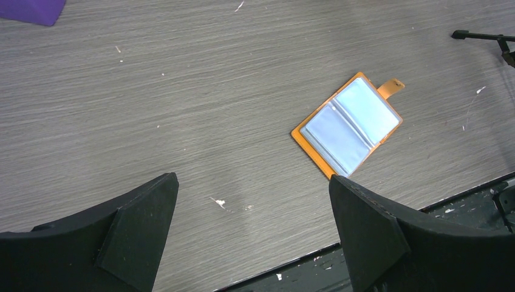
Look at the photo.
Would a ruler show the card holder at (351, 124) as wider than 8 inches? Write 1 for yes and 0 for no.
0

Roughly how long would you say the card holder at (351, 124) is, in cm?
about 17.7 centimeters

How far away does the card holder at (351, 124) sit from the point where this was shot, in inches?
about 15.1 inches

